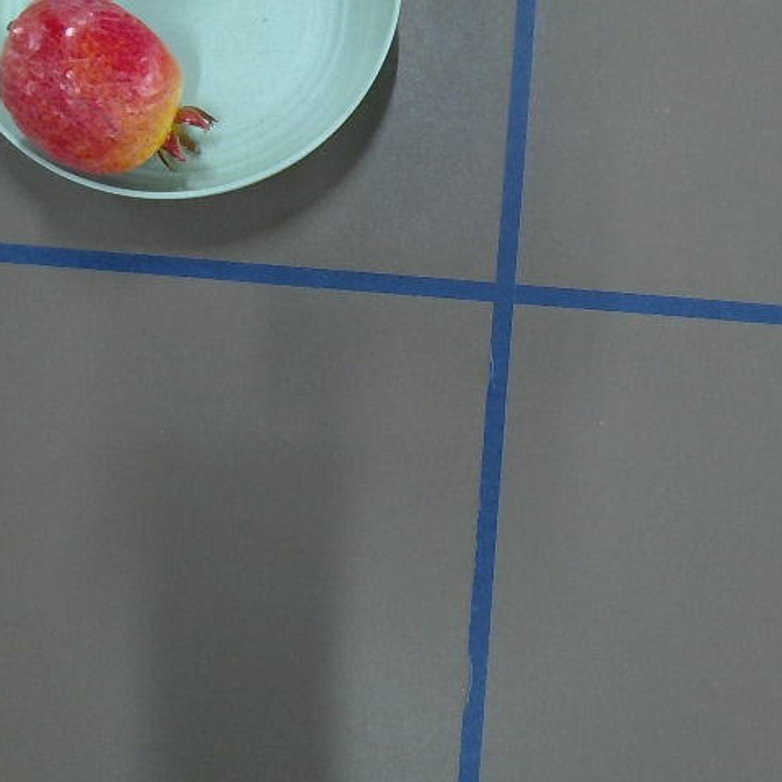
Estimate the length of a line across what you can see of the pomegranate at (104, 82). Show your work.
Real size: about 7.2 cm
Endpoints: (24, 134), (163, 46)
Apparent size = sqrt((163 - 24)^2 + (134 - 46)^2) = 165 px
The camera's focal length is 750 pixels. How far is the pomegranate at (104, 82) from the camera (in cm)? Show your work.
Depth = focal length * real size / apparent size = 750 * 7.2 / 165 = 32.7 cm
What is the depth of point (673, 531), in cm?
38.3
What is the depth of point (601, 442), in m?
0.385
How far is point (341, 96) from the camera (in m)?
0.374
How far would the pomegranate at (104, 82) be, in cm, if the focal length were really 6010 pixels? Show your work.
Depth = focal length * real size / apparent size = 6010 * 7.2 / 165 = 262.3 cm
